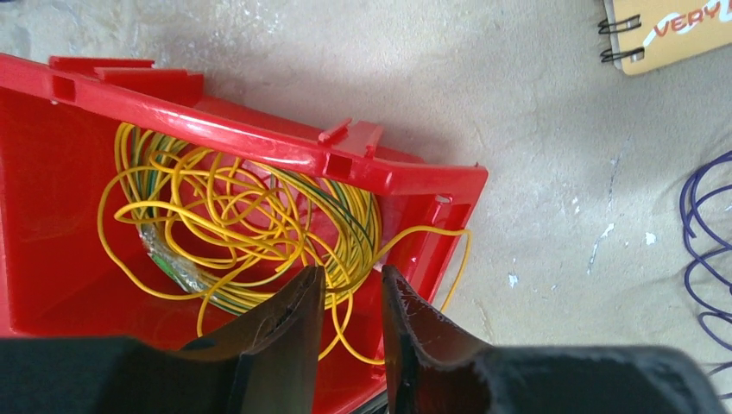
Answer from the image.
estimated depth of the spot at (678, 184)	179 millimeters.
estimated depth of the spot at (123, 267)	175 millimeters.
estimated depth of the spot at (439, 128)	181 millimeters.
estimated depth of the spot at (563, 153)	179 millimeters.
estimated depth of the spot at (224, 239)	202 millimeters.
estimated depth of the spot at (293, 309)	95 millimeters.
